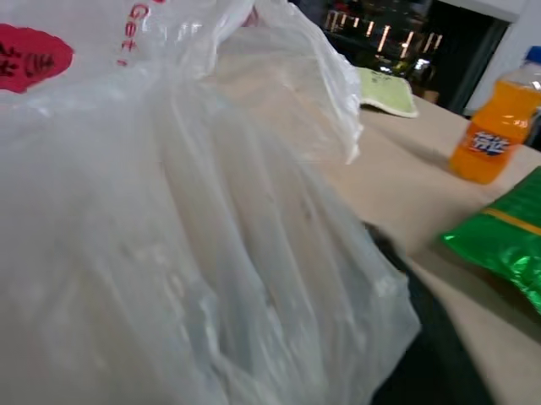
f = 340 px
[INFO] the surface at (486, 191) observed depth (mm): 393
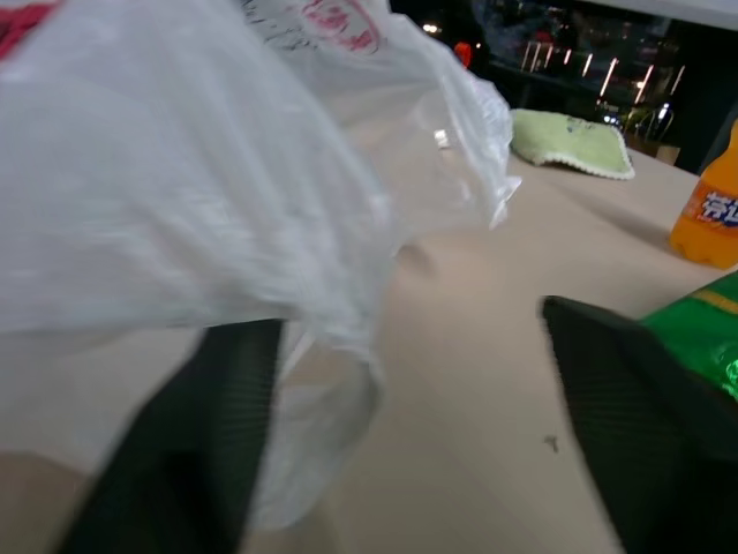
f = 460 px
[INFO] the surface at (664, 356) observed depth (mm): 70
